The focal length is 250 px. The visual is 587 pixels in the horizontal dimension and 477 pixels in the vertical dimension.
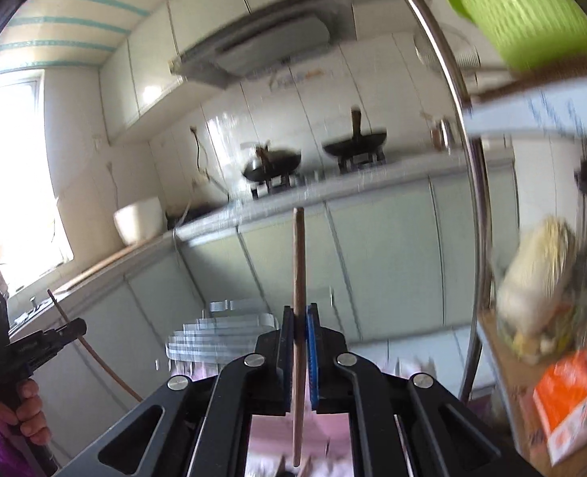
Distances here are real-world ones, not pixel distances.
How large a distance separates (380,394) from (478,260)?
1.468ft

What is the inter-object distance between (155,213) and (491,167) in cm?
162.7

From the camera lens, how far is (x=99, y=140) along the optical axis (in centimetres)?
119.7

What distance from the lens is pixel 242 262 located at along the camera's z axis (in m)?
1.07

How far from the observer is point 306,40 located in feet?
3.30

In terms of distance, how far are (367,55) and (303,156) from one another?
2.432 ft

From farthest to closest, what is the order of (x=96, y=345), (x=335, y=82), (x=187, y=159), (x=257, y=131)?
(x=187, y=159)
(x=257, y=131)
(x=335, y=82)
(x=96, y=345)

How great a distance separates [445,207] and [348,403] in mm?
880

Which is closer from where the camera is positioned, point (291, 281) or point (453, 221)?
point (453, 221)

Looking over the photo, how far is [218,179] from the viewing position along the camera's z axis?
1.59m

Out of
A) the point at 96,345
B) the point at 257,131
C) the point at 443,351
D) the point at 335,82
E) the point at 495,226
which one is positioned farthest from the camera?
the point at 257,131

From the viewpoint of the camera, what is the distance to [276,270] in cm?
103.9

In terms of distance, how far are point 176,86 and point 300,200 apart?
3.138 feet

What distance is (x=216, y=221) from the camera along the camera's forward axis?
1033 millimetres

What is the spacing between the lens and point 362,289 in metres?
0.96

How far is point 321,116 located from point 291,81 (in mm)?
292

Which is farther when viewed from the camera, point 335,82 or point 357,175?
point 335,82

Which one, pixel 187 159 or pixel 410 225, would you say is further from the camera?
pixel 187 159

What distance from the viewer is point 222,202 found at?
1.64 metres

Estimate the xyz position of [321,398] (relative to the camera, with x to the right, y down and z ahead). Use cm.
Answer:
(0.9, 5.0, 6.5)

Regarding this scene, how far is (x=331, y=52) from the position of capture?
1.12 m

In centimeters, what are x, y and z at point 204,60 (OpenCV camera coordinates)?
(-46.3, -91.6, 96.8)

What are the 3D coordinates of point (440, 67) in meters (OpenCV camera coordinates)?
(0.242, -0.290, 0.283)
